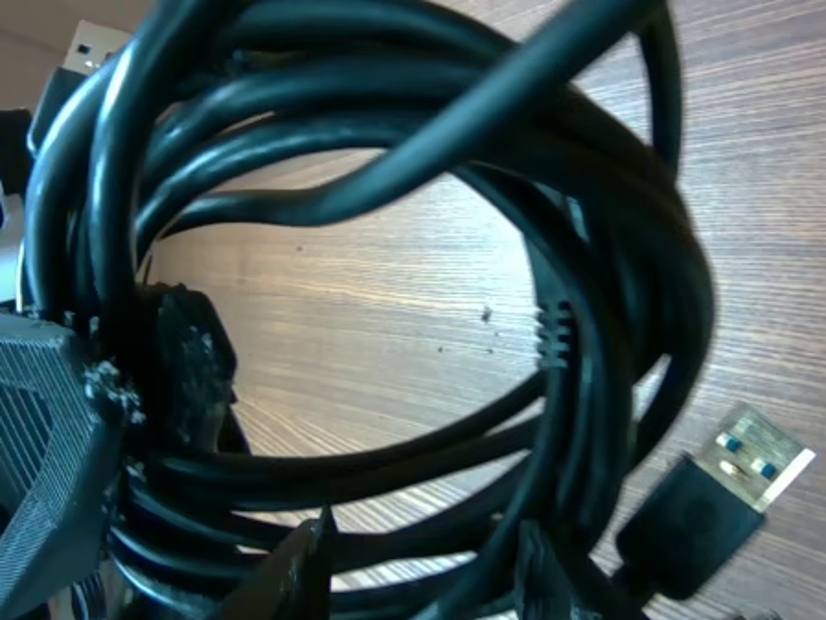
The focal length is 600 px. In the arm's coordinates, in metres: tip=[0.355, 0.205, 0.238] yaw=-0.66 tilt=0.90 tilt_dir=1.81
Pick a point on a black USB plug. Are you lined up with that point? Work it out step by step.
Black USB plug: at (698, 517)
Spot straight below the gripper: (476, 535)
Offset right in the image ≈ 0.029 m
Offset up in the image ≈ 0.003 m
Image right, in the arm's axes = (cos(yaw), sin(yaw)) = (cos(-0.66), sin(-0.66)) = (0.790, -0.613)
Image up, in the arm's axes = (-sin(yaw), cos(yaw)) = (0.613, 0.790)
Move = offset right × image right + offset up × image up = 0.029 × (0.790, -0.613) + 0.003 × (0.613, 0.790) = (0.025, -0.015) m
Target = tip + move = (0.355, 0.205) + (0.025, -0.015) = (0.380, 0.190) m
Distance to move = √(0.025² + (-0.015)²) = 0.029 m
Lined up (within 0.02 m)? 0.029 ≥ 0.02, so no
